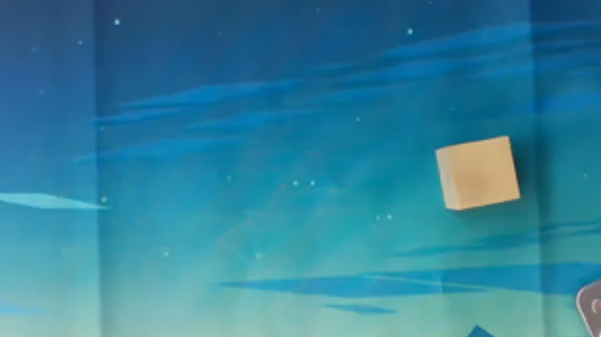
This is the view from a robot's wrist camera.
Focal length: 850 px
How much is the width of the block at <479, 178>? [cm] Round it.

4 centimetres

